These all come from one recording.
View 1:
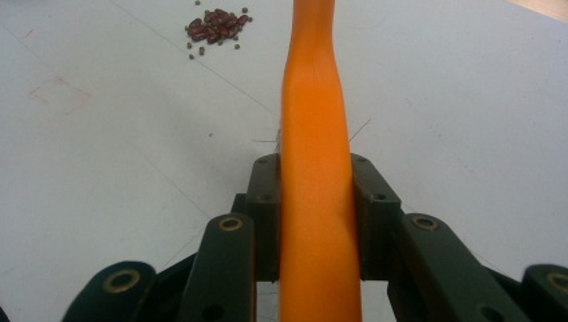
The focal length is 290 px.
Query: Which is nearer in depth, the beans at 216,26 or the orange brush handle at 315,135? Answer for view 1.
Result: The orange brush handle
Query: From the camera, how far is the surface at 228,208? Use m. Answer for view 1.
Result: 0.191 meters
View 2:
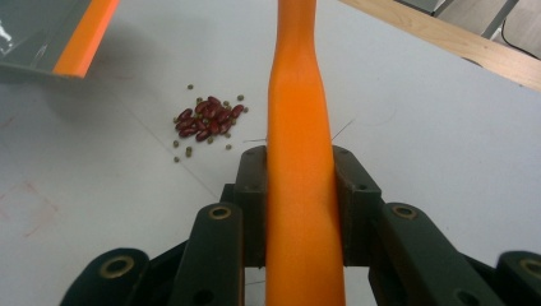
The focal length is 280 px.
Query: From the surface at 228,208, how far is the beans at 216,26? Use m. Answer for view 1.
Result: 0.186 meters
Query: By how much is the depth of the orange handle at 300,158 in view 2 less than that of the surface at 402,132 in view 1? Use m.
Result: 0.137 meters
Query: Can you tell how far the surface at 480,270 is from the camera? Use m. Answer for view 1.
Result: 0.056 meters
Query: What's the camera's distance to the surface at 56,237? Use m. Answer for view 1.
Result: 0.177 meters
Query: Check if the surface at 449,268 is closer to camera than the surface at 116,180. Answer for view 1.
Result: Yes
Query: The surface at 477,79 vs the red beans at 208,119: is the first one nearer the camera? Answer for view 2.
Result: No
